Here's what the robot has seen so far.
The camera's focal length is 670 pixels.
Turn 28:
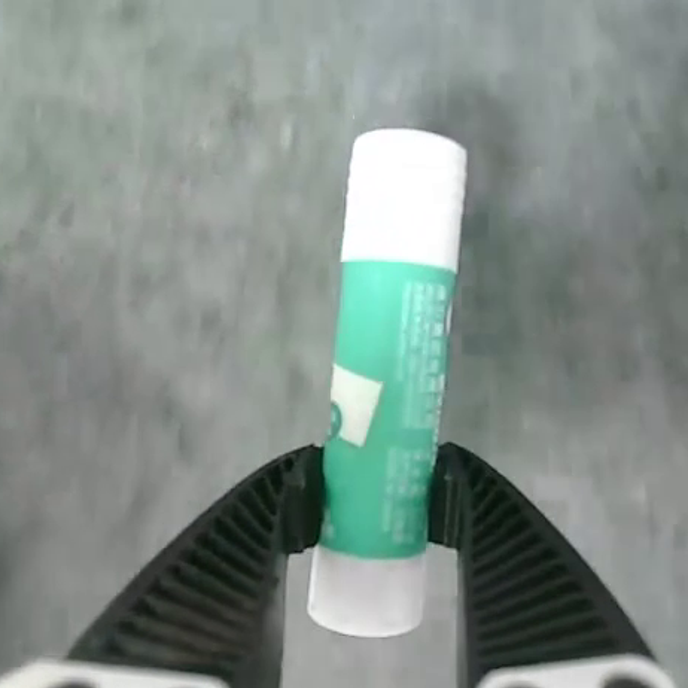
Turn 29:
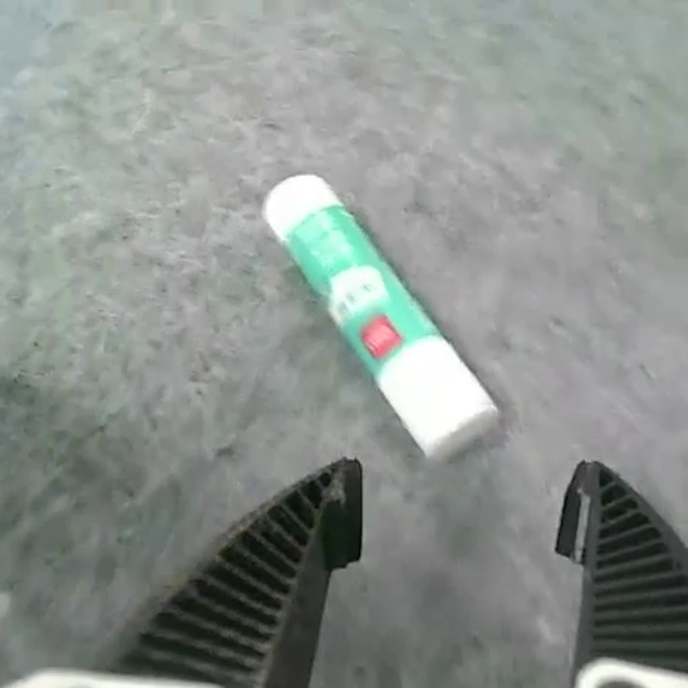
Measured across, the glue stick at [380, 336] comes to 2.0 centimeters.
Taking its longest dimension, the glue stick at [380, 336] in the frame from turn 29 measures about 8.6 centimeters.
